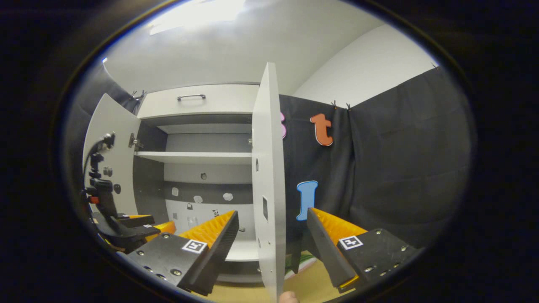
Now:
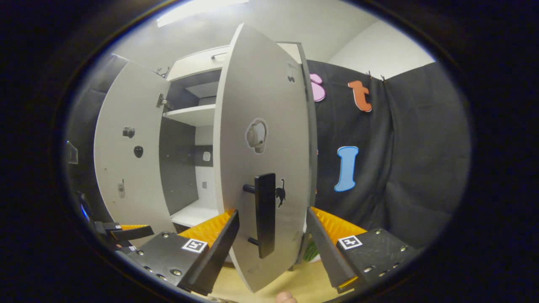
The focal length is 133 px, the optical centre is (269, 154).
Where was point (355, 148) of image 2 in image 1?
[315, 182]
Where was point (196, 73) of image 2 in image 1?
[163, 116]
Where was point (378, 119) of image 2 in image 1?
[339, 151]
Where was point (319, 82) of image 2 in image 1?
[282, 120]
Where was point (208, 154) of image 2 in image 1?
[176, 190]
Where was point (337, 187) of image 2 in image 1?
[299, 217]
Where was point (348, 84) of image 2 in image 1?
[311, 119]
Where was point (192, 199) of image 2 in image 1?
hidden
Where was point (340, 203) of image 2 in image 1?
[305, 231]
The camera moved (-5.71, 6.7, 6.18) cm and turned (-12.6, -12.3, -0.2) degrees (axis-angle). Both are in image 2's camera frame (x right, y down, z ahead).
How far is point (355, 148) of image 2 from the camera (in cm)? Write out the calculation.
Match in image 1: (315, 182)
Lens distortion: too large to triangulate
Depth: about 69.0 cm
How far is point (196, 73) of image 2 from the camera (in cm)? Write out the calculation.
Match in image 1: (163, 116)
Lens distortion: too large to triangulate
Depth: about 31.4 cm
